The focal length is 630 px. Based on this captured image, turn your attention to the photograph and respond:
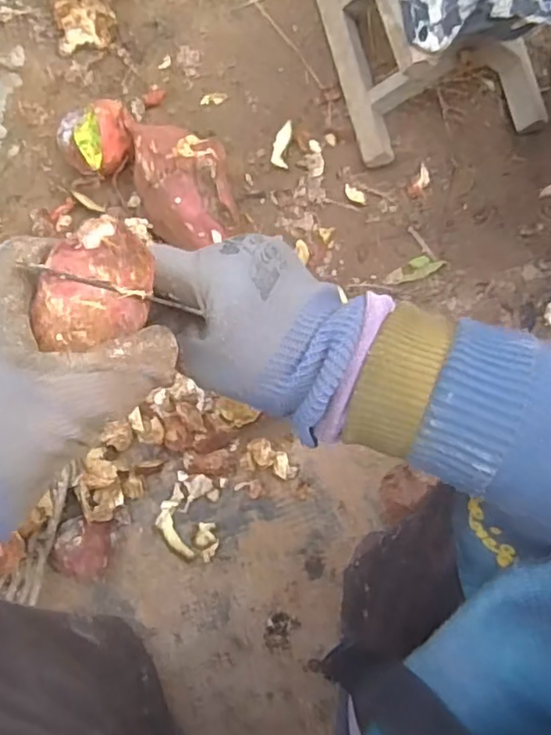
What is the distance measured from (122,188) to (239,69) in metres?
0.224

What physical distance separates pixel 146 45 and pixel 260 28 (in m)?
0.149

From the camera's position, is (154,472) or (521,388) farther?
(154,472)

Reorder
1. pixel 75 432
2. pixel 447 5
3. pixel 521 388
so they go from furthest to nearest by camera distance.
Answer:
pixel 447 5 > pixel 521 388 > pixel 75 432

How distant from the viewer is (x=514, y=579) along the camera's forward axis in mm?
300

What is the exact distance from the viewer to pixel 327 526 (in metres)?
0.685

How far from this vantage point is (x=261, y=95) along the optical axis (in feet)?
2.724

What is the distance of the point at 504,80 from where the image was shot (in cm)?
80.7

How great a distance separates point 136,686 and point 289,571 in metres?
0.212

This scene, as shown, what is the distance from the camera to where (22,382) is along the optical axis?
8.95 inches

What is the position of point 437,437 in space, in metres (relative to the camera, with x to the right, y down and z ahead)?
(0.071, 0.031, 0.279)

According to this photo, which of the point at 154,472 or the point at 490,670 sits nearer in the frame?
the point at 490,670

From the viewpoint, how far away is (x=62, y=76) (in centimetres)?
80.2

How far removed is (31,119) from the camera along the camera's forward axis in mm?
787

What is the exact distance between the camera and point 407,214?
0.786 metres

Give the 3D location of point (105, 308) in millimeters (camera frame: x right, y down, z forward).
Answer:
(-68, -23, 248)

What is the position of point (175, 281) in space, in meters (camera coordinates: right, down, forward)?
(-0.045, -0.038, 0.284)

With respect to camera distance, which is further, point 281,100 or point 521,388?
point 281,100

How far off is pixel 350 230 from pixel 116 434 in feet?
1.230

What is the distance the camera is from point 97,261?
0.245 metres

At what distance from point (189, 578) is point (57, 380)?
1.605ft

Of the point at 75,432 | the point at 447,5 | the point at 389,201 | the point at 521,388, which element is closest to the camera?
the point at 75,432

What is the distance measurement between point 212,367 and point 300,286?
0.188 ft
